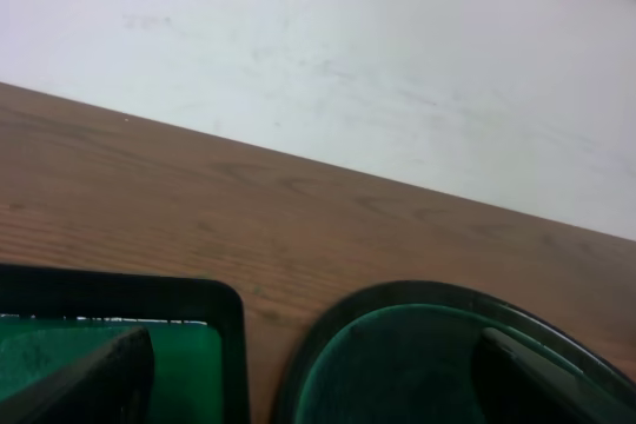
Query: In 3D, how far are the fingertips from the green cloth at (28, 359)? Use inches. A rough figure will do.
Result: About 8 in
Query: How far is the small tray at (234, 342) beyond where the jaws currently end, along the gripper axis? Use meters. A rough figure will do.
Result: About 0.12 m
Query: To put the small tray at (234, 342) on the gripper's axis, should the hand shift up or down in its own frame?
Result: Down
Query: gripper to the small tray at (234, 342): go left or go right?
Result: Left
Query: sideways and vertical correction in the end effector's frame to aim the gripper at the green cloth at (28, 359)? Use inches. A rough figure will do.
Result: Left 6 in, then down 4 in
